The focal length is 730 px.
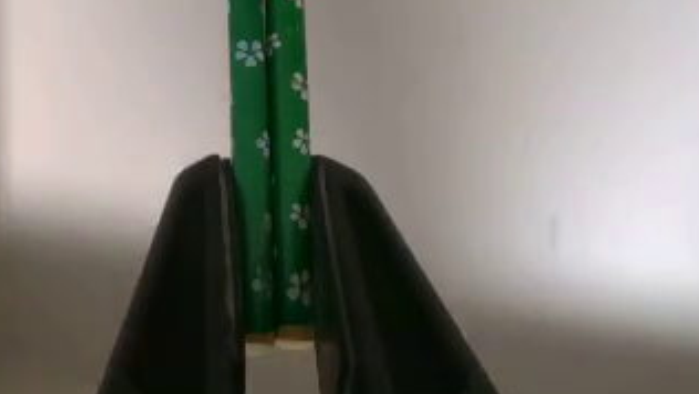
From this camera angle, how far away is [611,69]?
24.5 cm

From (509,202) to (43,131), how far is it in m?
0.18

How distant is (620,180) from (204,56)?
14.8 cm

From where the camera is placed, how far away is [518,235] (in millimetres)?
273

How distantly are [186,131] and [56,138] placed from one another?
0.175 feet

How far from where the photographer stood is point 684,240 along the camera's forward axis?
0.887ft

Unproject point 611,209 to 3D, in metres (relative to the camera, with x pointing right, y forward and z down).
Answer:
(0.087, 0.267, 0.004)

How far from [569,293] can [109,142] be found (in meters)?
0.18

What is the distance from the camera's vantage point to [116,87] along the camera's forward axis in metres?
0.26

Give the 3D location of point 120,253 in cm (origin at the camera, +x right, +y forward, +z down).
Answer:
(-9.3, 28.4, 2.3)

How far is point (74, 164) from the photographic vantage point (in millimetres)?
271

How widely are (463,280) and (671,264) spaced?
69 mm

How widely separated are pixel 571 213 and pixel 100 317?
18.8 cm

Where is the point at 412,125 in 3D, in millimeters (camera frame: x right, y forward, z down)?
(20, 256, -25)

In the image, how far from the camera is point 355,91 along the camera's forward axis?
0.25 m

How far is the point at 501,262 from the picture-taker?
0.28 metres

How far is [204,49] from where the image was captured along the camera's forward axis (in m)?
0.25

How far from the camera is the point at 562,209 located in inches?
10.55
